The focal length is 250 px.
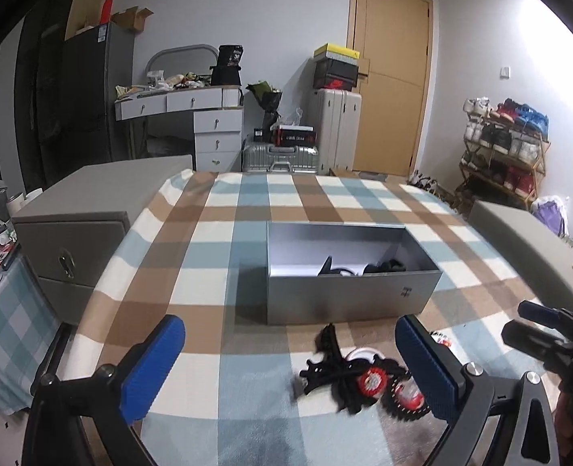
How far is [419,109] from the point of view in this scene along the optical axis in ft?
6.66

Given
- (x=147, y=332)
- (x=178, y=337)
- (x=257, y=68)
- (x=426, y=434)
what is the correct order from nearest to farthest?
(x=178, y=337) < (x=426, y=434) < (x=147, y=332) < (x=257, y=68)

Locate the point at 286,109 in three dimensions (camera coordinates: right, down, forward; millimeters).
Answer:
(-1, -1074, 1969)

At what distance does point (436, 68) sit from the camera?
1.77 metres

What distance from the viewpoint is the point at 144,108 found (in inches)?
54.36

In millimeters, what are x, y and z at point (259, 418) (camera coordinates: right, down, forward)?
(-21, 140, 150)

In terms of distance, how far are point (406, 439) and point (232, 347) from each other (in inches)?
6.92

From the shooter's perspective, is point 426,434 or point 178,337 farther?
point 426,434

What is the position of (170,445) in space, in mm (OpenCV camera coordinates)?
(-87, 154, 117)

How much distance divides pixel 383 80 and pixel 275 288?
7.914 ft

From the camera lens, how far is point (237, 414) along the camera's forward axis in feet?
0.49

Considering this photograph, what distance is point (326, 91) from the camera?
1478 millimetres

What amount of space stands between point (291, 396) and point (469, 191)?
187.7cm

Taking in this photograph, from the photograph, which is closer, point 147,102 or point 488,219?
point 488,219

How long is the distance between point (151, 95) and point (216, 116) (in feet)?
1.70

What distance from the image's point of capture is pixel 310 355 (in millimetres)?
205

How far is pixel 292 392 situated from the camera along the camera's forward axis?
0.563ft

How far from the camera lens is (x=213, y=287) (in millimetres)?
274

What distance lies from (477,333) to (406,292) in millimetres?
127

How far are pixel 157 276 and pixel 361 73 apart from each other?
232.4 cm

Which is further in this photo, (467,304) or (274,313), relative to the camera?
(467,304)

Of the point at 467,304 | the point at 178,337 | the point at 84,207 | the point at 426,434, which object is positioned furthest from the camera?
the point at 84,207

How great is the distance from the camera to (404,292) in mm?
228
